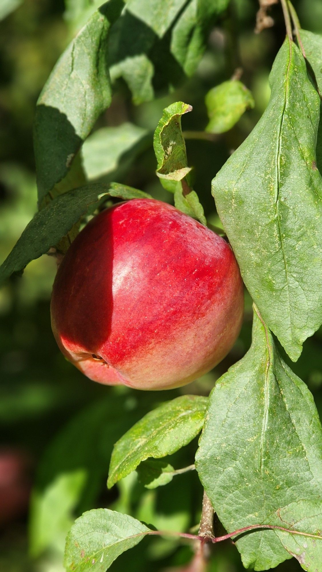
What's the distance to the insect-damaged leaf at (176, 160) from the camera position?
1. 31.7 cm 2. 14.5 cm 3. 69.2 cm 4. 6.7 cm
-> 1. 31.7 cm
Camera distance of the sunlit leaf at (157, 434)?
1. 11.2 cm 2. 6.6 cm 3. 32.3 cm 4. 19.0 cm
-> 3. 32.3 cm
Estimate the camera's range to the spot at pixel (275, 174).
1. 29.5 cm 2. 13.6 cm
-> 1. 29.5 cm
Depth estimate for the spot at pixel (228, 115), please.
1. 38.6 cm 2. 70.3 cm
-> 1. 38.6 cm
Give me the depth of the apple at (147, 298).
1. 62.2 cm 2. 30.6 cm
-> 2. 30.6 cm
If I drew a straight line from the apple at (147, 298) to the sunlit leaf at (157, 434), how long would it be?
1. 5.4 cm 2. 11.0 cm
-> 1. 5.4 cm
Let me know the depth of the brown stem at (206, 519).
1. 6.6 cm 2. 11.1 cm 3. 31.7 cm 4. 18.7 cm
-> 3. 31.7 cm
